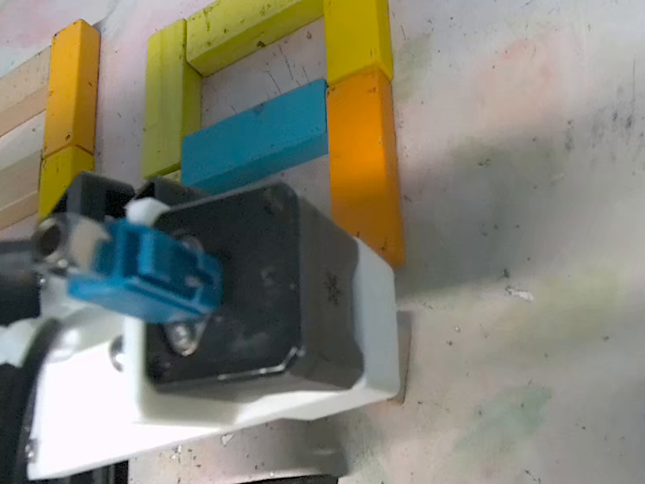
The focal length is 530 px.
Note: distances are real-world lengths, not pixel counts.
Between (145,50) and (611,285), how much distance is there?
0.325m

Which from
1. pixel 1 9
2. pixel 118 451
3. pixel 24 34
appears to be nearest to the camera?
pixel 118 451

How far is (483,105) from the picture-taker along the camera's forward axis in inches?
9.33

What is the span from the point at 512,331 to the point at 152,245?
14.1cm

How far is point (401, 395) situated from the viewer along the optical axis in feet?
0.693

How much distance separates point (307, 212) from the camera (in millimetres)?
113

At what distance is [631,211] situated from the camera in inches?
7.33

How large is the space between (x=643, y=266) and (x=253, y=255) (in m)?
0.144

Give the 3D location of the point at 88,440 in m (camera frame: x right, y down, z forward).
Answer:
(-0.052, 0.043, 0.127)

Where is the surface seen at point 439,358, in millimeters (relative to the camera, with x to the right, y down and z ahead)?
(48, 44, 208)

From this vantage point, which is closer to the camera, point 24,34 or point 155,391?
point 155,391

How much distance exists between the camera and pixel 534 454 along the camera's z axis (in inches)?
6.89

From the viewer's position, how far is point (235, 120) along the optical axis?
0.984ft

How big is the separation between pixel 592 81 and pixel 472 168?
57 mm

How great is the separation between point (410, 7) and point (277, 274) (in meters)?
0.212

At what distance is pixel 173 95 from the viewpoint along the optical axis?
1.097 ft

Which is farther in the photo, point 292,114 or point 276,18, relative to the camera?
point 276,18

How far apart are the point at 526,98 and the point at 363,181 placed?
7.6 cm

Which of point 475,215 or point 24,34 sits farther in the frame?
point 24,34

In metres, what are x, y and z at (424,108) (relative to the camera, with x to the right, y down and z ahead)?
(0.049, -0.056, 0.254)

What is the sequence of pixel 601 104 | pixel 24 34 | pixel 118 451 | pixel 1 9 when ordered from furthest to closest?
1. pixel 1 9
2. pixel 24 34
3. pixel 601 104
4. pixel 118 451

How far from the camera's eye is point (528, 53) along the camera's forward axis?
233 millimetres

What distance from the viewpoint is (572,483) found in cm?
16.4
